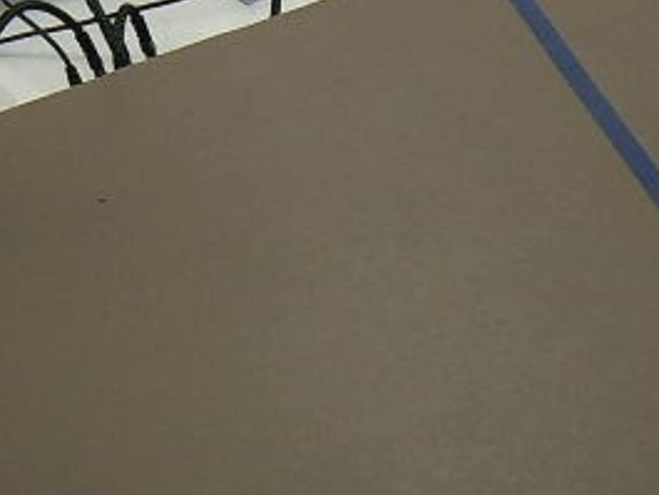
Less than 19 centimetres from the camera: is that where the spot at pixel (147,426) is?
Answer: no
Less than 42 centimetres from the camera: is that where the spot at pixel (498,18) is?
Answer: no
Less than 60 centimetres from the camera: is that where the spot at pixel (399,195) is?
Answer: yes
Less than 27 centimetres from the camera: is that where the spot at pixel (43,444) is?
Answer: no
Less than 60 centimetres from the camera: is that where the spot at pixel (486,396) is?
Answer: yes
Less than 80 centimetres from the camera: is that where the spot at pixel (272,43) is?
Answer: yes
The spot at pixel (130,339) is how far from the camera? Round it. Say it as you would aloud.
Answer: forty-six centimetres
